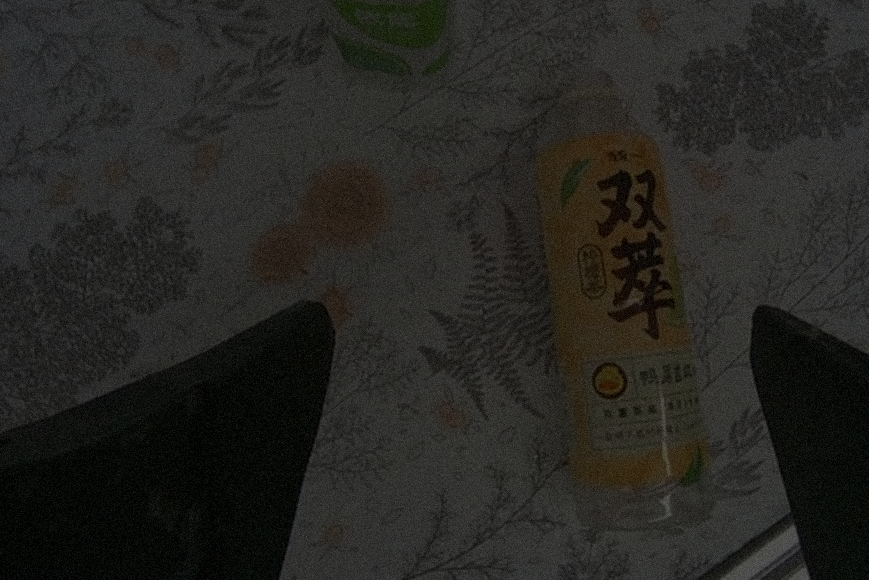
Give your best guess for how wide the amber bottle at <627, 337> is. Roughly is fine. around 6 cm
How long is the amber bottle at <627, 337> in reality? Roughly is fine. around 21 cm
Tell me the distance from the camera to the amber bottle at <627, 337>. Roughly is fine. around 30 cm
